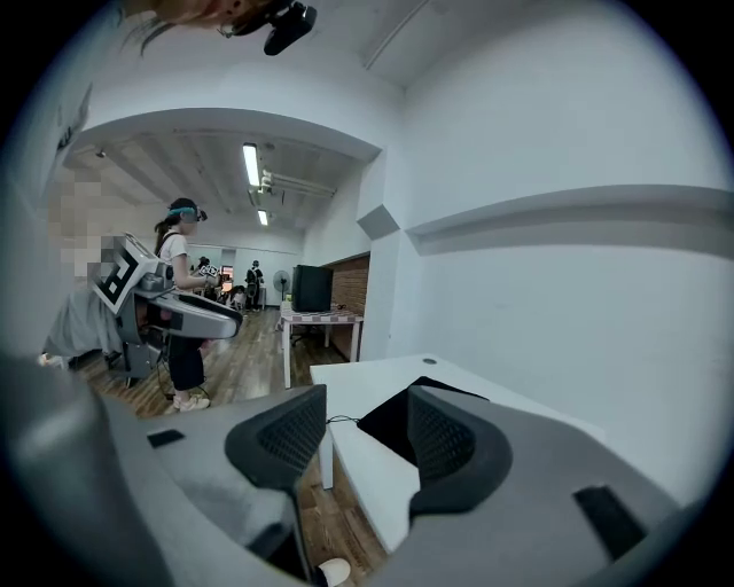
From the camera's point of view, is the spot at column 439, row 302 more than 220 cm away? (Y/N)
N.
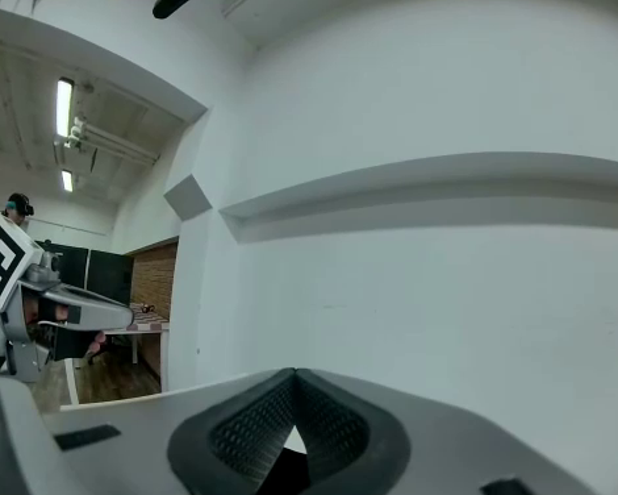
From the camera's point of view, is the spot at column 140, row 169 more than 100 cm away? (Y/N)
Y.
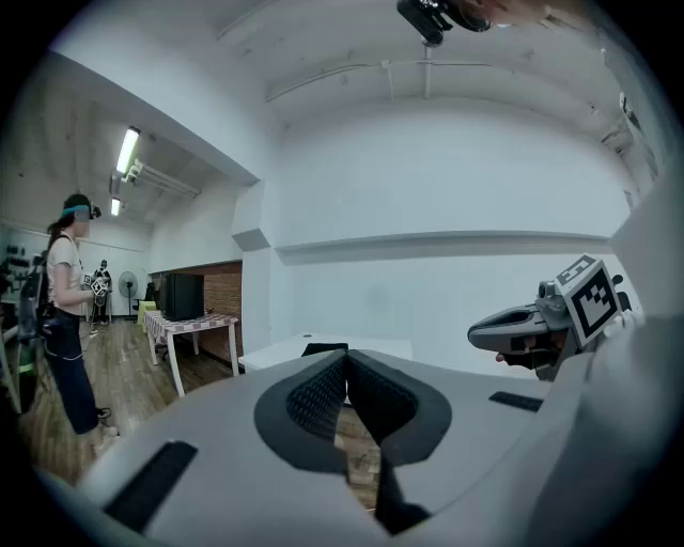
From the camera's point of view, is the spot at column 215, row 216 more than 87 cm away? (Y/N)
Y.
